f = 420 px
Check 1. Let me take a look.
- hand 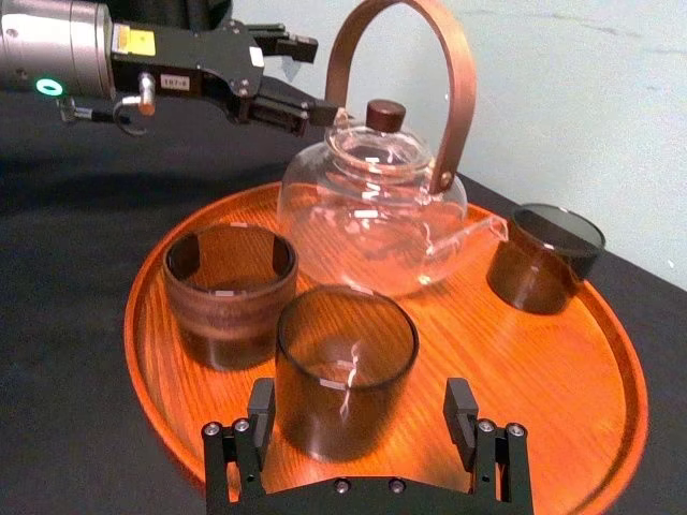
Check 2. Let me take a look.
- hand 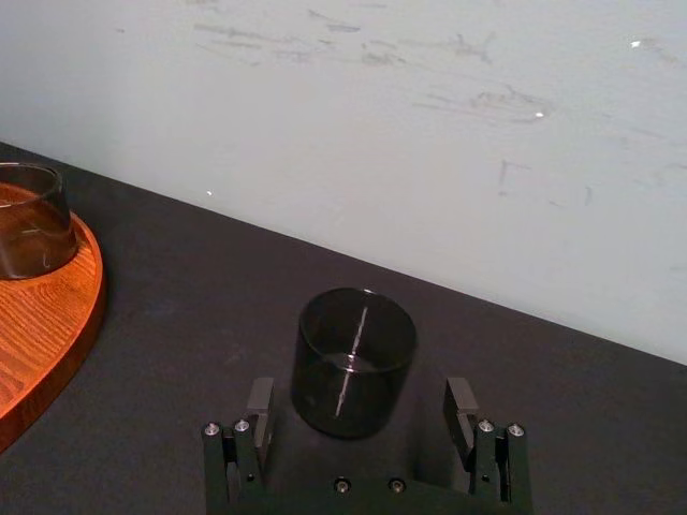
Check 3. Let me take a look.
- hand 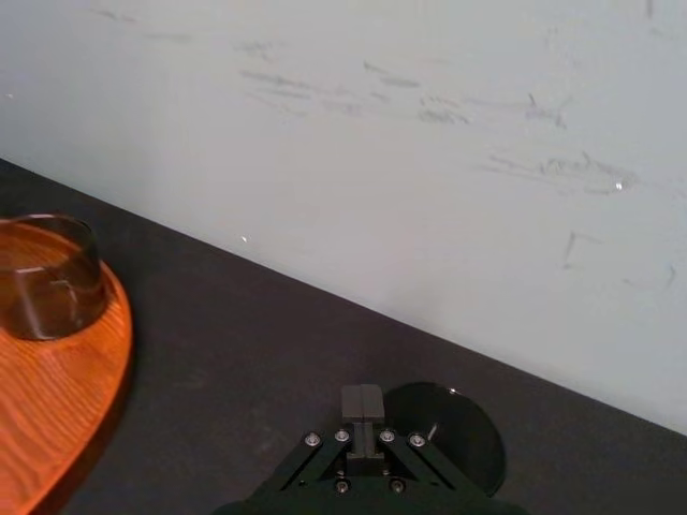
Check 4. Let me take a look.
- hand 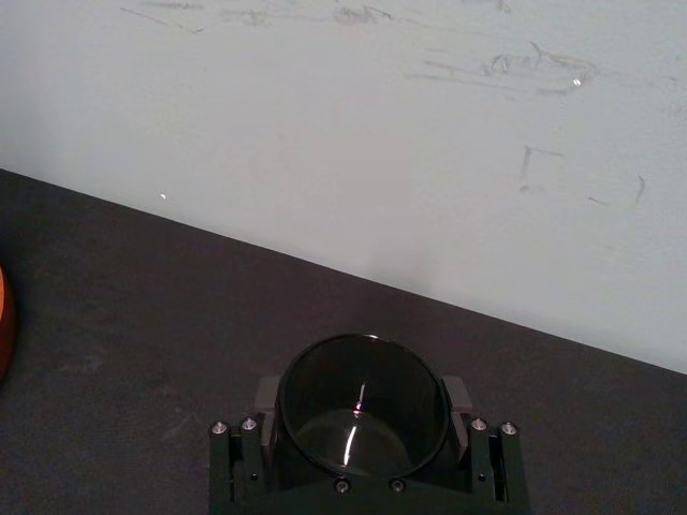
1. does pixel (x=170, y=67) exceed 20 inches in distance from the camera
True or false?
False.
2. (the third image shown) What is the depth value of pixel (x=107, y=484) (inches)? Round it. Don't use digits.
Nine inches.
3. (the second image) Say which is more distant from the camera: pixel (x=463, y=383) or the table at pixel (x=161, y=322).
The table at pixel (x=161, y=322).
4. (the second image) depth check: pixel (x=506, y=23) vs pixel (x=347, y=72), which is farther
Pixel (x=347, y=72).
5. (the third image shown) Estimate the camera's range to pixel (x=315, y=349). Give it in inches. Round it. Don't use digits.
Thirteen inches.
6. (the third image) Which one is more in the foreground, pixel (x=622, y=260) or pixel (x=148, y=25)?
Pixel (x=622, y=260).
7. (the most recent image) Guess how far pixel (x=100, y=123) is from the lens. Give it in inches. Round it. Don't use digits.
Thirteen inches.
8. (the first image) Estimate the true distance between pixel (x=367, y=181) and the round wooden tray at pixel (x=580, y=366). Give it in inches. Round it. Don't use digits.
Seven inches.
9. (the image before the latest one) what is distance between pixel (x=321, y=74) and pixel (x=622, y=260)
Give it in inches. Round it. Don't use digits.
Ten inches.
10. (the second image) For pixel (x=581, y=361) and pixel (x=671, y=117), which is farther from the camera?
Pixel (x=581, y=361).
